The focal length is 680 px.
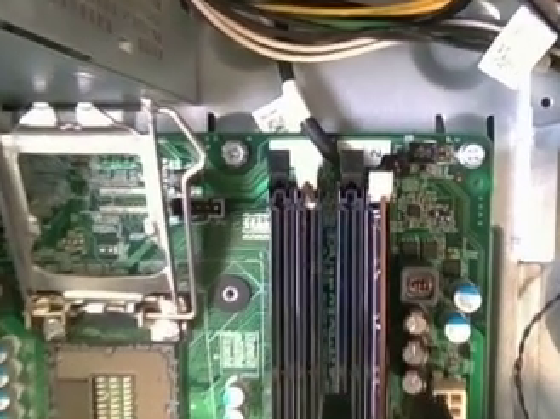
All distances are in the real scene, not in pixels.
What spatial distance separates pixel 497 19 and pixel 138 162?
0.390 feet

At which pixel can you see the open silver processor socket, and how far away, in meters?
(101,259), 0.213 meters

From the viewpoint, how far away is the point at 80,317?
0.700 feet

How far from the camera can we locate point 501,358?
0.21 m

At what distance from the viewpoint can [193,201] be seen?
0.20 m

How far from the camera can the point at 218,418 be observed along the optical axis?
0.702 ft

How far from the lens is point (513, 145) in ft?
0.68

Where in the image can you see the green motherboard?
(227, 346)

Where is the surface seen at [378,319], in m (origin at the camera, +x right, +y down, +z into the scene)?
(0.029, 0.032, 0.191)

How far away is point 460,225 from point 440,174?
0.02 metres

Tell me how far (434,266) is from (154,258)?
8.6 centimetres

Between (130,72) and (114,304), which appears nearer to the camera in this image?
(130,72)

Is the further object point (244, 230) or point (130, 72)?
point (244, 230)

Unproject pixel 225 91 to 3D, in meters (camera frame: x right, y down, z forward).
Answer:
(-0.017, -0.037, 0.216)

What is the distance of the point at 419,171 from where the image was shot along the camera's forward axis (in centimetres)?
20.2

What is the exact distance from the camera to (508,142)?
20.8 centimetres

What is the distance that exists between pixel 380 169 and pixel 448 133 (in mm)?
27

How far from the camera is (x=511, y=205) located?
20.9cm

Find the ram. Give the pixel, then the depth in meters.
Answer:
(382, 396), 0.195 meters

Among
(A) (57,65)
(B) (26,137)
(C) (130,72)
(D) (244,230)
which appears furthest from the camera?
(D) (244,230)
